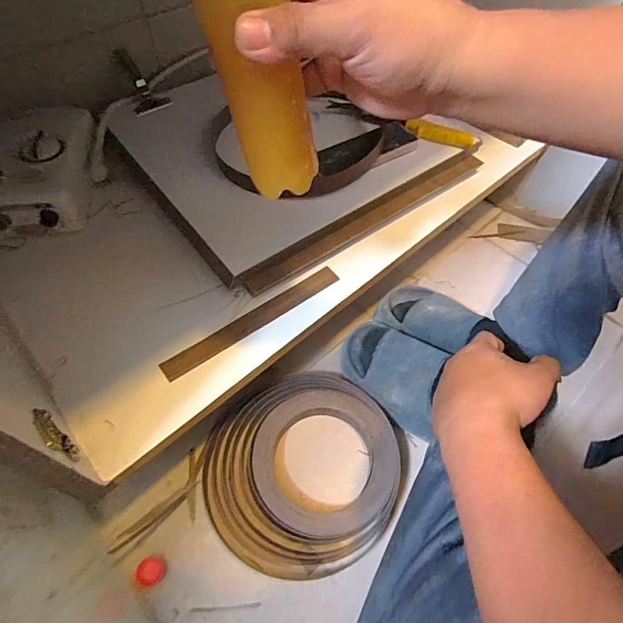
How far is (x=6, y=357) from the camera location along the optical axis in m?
0.47

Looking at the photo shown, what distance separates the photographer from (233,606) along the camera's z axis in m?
0.47

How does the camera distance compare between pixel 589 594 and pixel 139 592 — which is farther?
pixel 139 592

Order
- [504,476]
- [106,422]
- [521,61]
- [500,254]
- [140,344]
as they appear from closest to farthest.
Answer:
[521,61], [504,476], [106,422], [140,344], [500,254]

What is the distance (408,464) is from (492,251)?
44.6 cm

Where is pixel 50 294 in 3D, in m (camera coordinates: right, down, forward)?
(-0.334, -0.021, 0.530)

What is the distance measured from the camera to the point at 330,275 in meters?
0.56

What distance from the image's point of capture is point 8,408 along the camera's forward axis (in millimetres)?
440

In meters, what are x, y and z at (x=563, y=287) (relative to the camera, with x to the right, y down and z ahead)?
(0.307, -0.029, 0.504)

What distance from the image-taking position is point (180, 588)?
1.567 feet

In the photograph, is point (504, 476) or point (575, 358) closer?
point (504, 476)

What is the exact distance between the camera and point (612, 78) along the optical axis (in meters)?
0.22

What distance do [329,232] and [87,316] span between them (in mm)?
328

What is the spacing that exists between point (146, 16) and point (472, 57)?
0.70m

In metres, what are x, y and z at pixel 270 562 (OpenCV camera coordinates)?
(-0.048, 0.292, 0.480)

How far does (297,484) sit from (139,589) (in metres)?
0.21

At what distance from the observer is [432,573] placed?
31.4 cm

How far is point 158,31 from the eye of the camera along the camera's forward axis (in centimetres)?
72.1

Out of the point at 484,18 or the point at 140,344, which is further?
the point at 140,344

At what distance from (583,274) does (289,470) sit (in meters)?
0.44

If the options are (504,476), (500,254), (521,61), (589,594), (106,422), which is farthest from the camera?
(500,254)

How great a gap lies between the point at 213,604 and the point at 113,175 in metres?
0.58

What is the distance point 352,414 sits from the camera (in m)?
0.57
